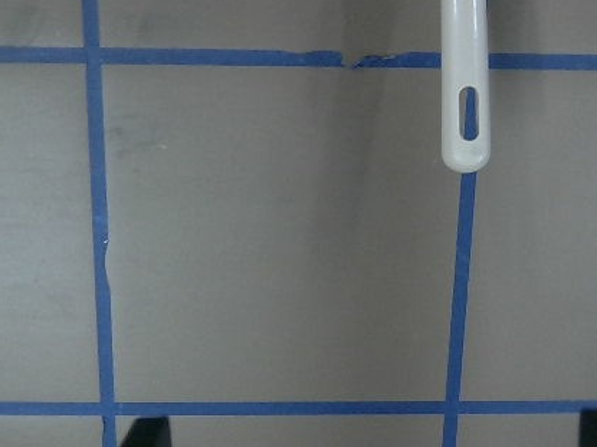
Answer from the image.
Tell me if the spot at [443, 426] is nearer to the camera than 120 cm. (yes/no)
yes

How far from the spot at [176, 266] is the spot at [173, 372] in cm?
approximately 7.7 cm

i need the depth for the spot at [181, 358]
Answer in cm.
approximately 46.5 cm

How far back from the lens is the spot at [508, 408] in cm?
approximately 47.5 cm

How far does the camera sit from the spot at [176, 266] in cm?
approximately 44.7 cm

